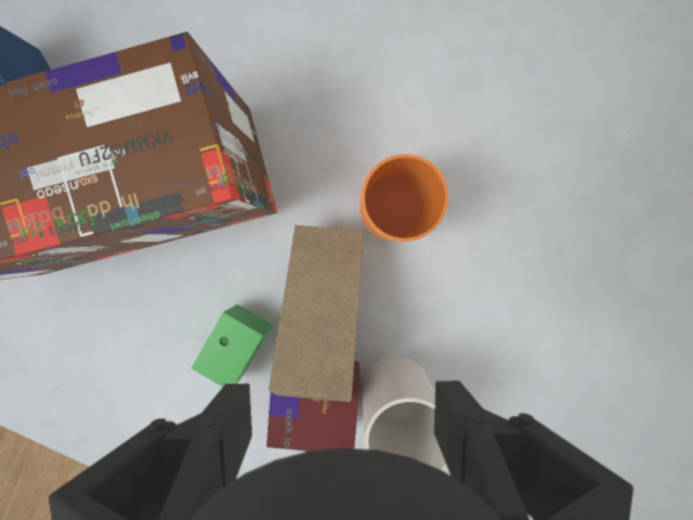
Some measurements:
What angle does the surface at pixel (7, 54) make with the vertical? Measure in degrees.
0 degrees
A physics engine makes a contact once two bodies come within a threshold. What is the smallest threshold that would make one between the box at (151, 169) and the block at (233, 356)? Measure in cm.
8.1 centimeters
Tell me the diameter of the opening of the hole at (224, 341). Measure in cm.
0.9 centimeters
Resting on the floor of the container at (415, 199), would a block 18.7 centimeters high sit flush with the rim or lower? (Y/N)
N
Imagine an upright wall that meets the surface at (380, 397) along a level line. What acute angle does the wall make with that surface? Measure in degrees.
0 degrees
